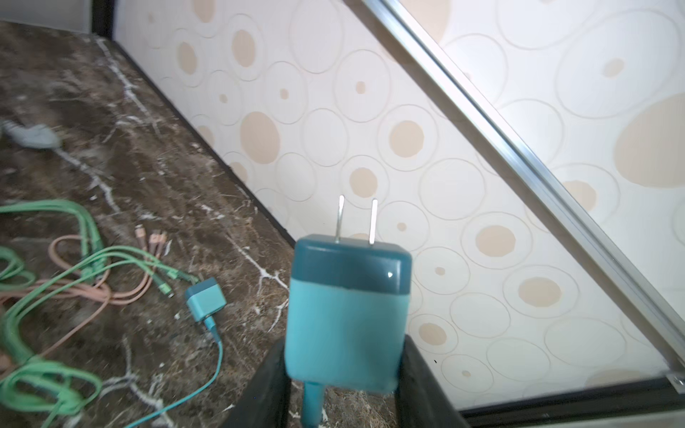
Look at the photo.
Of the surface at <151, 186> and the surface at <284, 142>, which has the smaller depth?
the surface at <151, 186>

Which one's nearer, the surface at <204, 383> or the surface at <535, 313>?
the surface at <204, 383>

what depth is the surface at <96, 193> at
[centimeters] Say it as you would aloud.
thirty-six centimetres

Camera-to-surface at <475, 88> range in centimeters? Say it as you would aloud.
thirty-two centimetres

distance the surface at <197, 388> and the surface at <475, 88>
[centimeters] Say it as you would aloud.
fifty-two centimetres

